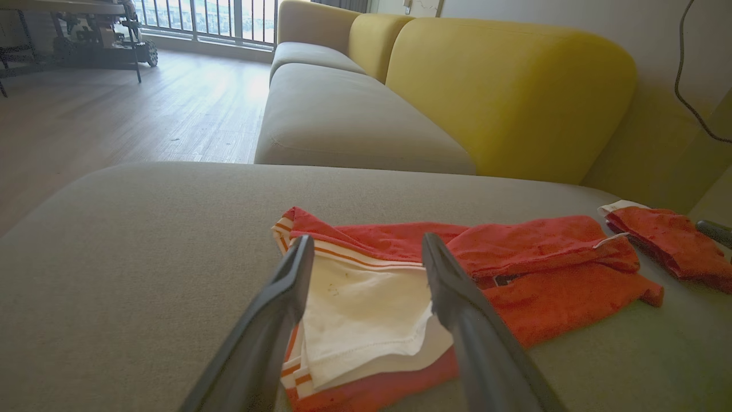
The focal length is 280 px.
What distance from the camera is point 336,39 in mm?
2395

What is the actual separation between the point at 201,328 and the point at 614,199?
0.798 m

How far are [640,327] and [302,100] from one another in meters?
0.862

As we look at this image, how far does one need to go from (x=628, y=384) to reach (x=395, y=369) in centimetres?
21.8

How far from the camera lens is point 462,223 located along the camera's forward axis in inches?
14.37

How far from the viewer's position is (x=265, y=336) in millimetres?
66

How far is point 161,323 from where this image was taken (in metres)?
0.196

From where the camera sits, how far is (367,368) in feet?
0.583

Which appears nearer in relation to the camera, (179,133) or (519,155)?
(519,155)

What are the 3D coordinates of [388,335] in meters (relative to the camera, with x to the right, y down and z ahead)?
(0.016, 0.085, 0.201)

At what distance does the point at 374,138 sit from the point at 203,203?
1.472 feet

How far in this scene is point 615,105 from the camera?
2.158 ft

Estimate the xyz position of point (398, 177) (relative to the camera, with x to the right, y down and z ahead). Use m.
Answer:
(0.055, -0.069, 0.471)

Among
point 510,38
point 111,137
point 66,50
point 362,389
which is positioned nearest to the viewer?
point 362,389

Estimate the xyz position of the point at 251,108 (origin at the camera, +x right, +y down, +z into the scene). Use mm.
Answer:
(-740, -711, 1793)

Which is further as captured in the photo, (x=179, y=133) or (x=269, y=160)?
(x=179, y=133)

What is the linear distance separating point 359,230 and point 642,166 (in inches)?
30.80

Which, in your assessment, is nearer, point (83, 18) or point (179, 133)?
point (179, 133)

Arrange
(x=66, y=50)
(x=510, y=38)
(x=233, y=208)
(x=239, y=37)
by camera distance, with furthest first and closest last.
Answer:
(x=239, y=37) > (x=66, y=50) > (x=510, y=38) > (x=233, y=208)

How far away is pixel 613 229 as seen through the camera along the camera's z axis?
0.423 meters

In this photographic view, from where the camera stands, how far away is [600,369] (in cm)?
23.4

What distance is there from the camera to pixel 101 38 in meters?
1.962

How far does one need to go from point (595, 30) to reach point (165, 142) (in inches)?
63.86
